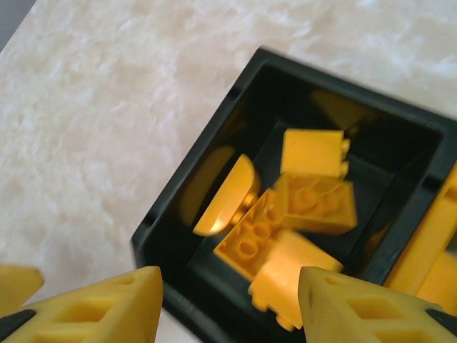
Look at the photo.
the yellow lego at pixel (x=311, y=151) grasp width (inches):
1.6
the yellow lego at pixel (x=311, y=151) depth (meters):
0.190
